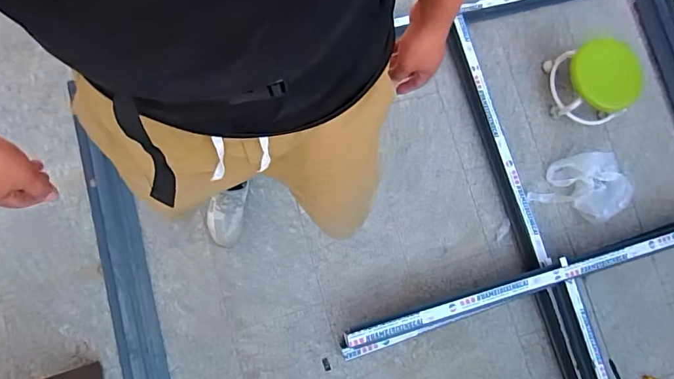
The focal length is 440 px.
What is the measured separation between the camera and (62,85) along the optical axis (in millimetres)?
1437

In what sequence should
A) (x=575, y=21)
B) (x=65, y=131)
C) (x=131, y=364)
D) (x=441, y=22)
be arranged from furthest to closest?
(x=575, y=21) → (x=65, y=131) → (x=131, y=364) → (x=441, y=22)

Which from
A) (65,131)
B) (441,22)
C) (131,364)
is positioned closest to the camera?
(441,22)

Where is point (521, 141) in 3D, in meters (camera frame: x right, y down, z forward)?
(0.659, -0.173, 1.549)

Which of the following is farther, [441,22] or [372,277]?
[372,277]

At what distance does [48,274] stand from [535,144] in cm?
162.9

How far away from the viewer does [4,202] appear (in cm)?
58.8

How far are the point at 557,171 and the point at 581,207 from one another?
5.72 inches

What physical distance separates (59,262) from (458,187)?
1275 millimetres

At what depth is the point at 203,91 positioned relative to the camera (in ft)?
1.231

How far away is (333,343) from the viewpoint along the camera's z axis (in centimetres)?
137.5

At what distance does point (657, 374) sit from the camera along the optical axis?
56.88 inches

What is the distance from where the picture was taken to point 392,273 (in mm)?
1423

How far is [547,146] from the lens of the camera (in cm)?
154.3

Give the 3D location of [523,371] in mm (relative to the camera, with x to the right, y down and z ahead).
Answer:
(618, 604, 1415)

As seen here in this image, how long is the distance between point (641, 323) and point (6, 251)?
2.045 m

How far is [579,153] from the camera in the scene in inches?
60.19

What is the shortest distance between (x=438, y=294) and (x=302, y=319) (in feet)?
1.472

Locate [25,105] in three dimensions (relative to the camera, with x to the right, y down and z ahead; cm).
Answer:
(-94.4, -25.3, 139.6)

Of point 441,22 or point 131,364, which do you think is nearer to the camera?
point 441,22

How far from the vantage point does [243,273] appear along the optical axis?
139.4 centimetres

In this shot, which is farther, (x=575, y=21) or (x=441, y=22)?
(x=575, y=21)

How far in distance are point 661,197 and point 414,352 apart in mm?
1049
